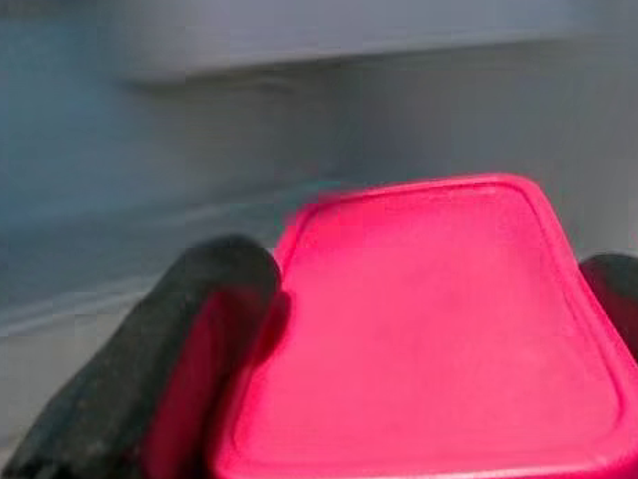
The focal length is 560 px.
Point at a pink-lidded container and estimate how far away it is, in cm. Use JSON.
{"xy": [440, 398], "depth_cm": 7.5}
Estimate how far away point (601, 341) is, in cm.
7.8
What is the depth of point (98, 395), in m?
0.06
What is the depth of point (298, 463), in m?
0.07
